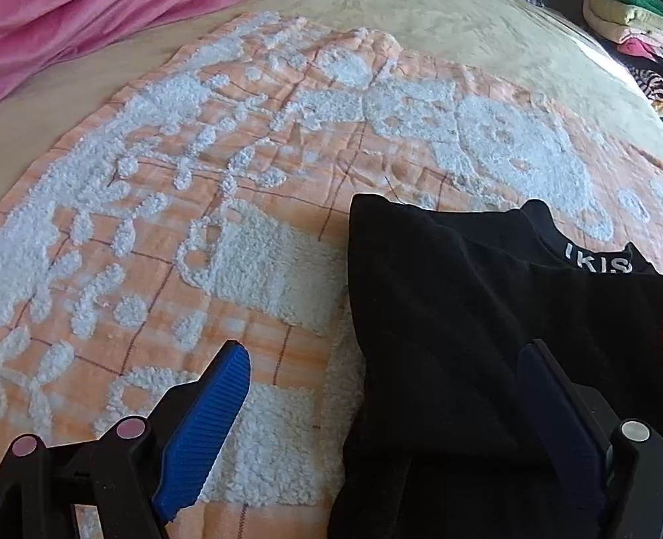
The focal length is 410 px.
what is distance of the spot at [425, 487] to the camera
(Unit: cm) About 17.2cm from the camera.
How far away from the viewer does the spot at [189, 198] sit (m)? 0.265m from the camera.
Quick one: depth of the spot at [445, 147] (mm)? 377mm.
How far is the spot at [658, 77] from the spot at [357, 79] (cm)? I'd say 149.2cm.
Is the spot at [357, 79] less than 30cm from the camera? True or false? false
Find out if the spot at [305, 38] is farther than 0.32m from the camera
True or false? true
